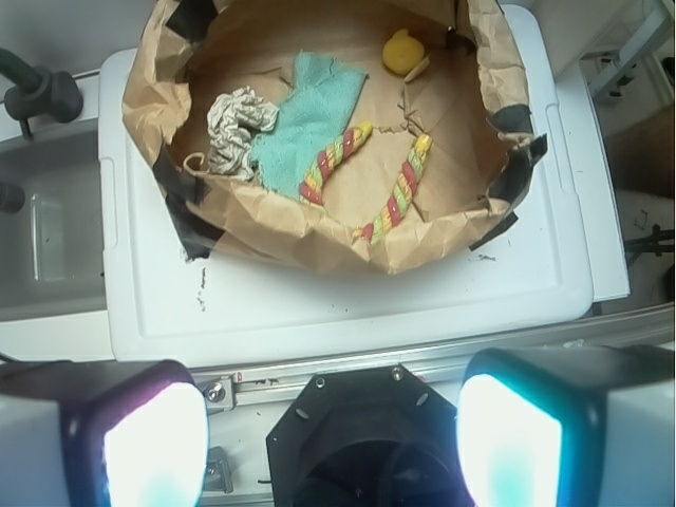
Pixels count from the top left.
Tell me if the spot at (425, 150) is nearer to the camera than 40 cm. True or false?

True.

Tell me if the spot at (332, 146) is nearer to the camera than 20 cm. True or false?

False.

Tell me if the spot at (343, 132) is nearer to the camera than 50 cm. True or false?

True.

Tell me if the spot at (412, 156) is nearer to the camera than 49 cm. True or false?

True.

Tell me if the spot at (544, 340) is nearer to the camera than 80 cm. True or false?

True.

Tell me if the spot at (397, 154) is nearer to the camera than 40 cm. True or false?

True.

